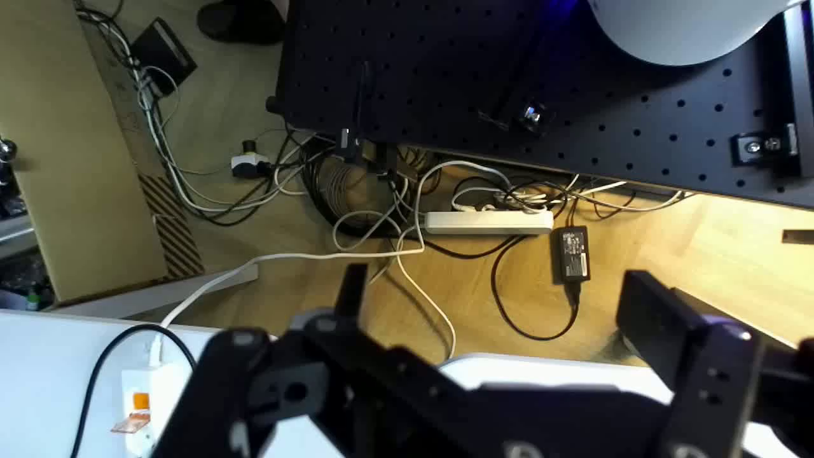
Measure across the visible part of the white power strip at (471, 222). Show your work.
Actual size ≈ 29.8 cm
Opposite edges: (425, 222), (552, 222)
Apparent size = 552 − 425 = 127 px
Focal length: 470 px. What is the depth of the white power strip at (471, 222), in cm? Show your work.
Distance from the camera = focal length × actual size / apparent size = 470 × 29.8 / 127 = 110.3 cm
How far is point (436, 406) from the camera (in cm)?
8.3
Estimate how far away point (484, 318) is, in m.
1.182
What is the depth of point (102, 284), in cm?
102.3
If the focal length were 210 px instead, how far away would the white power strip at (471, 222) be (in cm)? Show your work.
Distance from the camera = focal length × actual size / apparent size = 210 × 29.8 / 127 = 49.3 cm
